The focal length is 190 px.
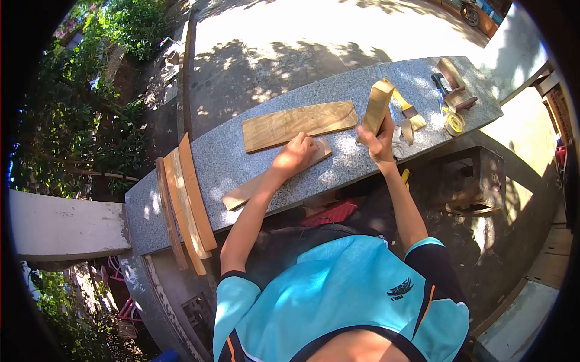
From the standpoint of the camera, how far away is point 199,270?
0.483 m

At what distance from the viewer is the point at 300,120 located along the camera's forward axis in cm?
46.4

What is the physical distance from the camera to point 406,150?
1.350 feet

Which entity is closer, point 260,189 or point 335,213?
point 260,189

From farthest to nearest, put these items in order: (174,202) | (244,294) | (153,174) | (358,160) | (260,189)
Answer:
1. (153,174)
2. (174,202)
3. (358,160)
4. (260,189)
5. (244,294)

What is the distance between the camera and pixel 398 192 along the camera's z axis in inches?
12.63

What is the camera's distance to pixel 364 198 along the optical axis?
586 millimetres

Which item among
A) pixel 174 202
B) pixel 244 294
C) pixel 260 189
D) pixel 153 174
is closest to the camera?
pixel 244 294

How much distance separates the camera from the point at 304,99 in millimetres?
485

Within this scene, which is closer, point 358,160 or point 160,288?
point 358,160

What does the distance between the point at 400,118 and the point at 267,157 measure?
38.6 centimetres

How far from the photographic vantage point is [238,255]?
12.90 inches

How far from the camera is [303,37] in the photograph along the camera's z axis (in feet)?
5.145

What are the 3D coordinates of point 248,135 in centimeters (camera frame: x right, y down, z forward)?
(-12.5, -14.3, 49.0)

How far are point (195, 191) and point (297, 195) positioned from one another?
308mm

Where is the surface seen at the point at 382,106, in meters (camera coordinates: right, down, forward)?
(0.134, -0.123, 0.239)

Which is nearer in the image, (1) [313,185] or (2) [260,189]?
(2) [260,189]

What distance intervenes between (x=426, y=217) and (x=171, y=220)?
4.437ft

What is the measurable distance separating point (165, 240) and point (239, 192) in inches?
14.97

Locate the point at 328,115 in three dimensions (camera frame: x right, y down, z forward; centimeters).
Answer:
(9.0, -18.6, 45.2)

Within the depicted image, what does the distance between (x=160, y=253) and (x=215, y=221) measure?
63.7 centimetres

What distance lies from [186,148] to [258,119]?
10.41 inches

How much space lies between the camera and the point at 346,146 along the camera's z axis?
447mm
